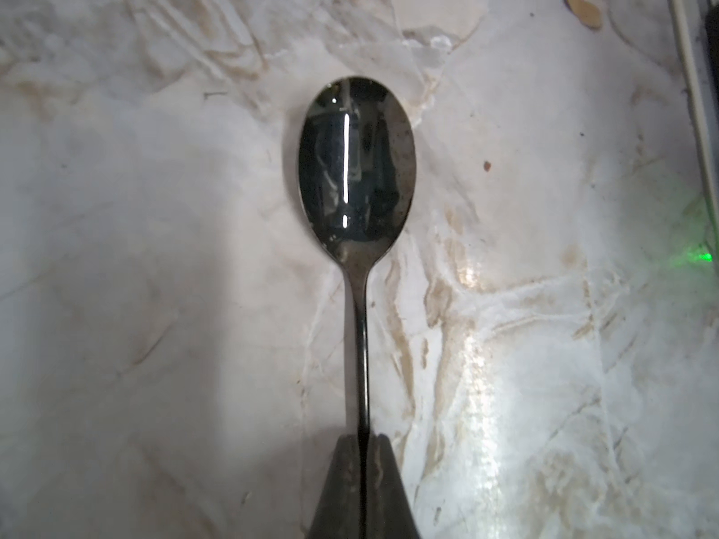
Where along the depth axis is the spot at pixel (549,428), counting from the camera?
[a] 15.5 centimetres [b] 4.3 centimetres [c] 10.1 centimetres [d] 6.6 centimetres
c
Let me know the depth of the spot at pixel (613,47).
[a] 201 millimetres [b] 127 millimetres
b
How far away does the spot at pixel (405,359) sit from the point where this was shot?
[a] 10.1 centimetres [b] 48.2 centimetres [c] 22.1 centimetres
a
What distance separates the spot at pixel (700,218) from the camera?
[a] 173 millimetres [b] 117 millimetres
b
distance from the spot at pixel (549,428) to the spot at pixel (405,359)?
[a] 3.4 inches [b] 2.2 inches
b
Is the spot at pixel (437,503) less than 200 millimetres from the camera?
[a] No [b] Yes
b
